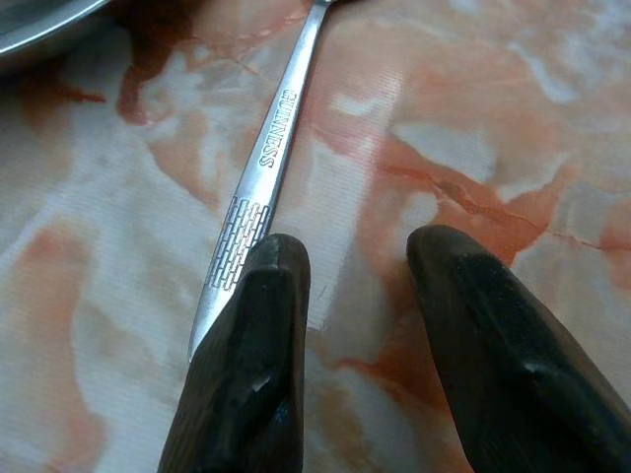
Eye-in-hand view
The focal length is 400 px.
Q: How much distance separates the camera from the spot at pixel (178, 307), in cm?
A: ~10 cm
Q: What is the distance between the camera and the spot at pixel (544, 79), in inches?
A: ~6 in
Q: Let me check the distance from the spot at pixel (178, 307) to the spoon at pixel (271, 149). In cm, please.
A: ~5 cm
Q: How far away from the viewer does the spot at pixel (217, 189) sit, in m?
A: ~0.12 m
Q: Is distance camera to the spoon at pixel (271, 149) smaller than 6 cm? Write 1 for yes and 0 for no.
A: 0
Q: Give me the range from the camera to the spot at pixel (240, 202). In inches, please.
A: ~4 in
